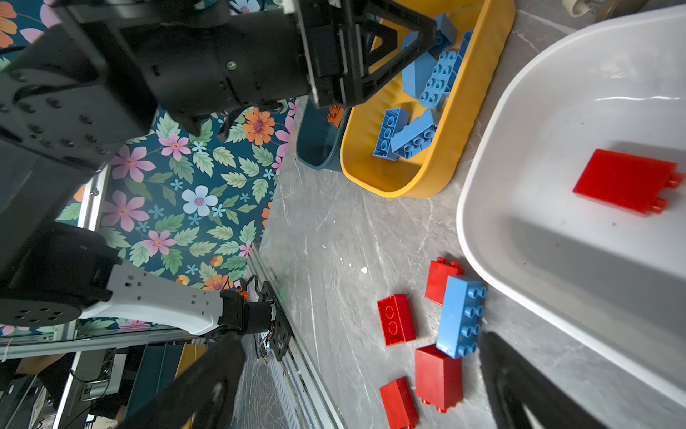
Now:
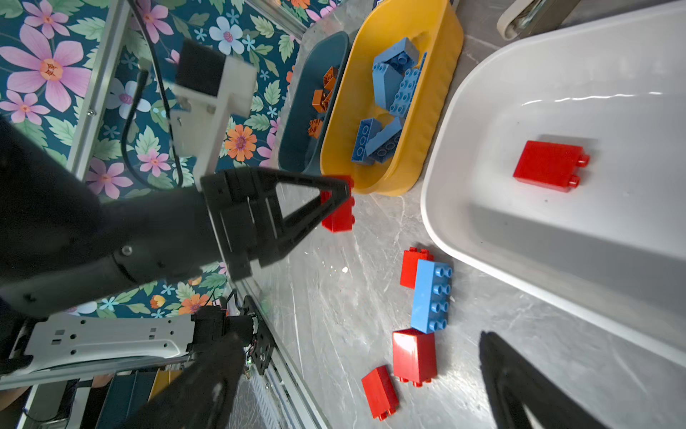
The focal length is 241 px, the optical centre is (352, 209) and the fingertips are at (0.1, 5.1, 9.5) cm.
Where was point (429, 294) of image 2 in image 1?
[459, 316]
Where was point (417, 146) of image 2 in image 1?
[453, 143]
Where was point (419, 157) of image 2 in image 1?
[453, 156]
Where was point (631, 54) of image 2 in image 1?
out of view
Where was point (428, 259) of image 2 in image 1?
[459, 275]
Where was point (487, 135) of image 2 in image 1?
[542, 137]
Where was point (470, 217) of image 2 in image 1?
[511, 233]
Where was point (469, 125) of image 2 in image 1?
[522, 123]
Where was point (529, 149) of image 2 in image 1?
[598, 160]
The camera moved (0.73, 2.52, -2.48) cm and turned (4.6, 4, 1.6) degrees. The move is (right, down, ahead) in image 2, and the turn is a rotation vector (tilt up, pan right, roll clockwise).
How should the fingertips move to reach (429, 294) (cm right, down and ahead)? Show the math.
Match in image 1: (459, 316)
Lens distortion: small
Corrected for the turn = (459, 316) rotated by (-4.6, -4, -1.6) degrees = (446, 334)
Parallax in y = 334 - 294 = 40 px
Pixels from centre = 334 - 209 = 125 px
Depth = (focal length * move down - pixels from centre * move ahead) / parallax = (241 * 2.52 - 125 * (-2.48)) / 40 = (607.32 - (-310)) / 40 = 917.32 / 40 = 22.9 cm
Right of the camera ≈ 7.2 cm
Down from the camera ≈ 7.6 cm
From the fingertips = (right, down, depth) - fingertips = (7.2, 7.6, 22.9) - (0.1, 5.1, 9.5) = (7.1, 2.5, 13.4) cm
If I closed now, would that point be between the fingertips? no
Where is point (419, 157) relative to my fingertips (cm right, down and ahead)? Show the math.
Match in image 1: (453, 156)
Lens distortion: small
Corrected for the turn = (453, 156) rotated by (-4.6, -4, -1.6) degrees = (431, 175)
Parallax in y = 175 - 157 = 18 px
Pixels from centre = 175 - 209 = -34 px
Depth = (focal length * move down - pixels from centre * move ahead) / parallax = (241 * 2.52 - (-34) * (-2.48)) / 18 = (607.32 - 84.32) / 18 = 523 / 18 = 29.1 cm
Right of the camera ≈ 8.0 cm
Down from the camera ≈ -5.9 cm
From the fingertips = (right, down, depth) - fingertips = (8.0, -5.9, 29.1) - (0.1, 5.1, 9.5) = (7.9, -11.0, 19.6) cm
If I closed now, would that point be between the fingertips? no
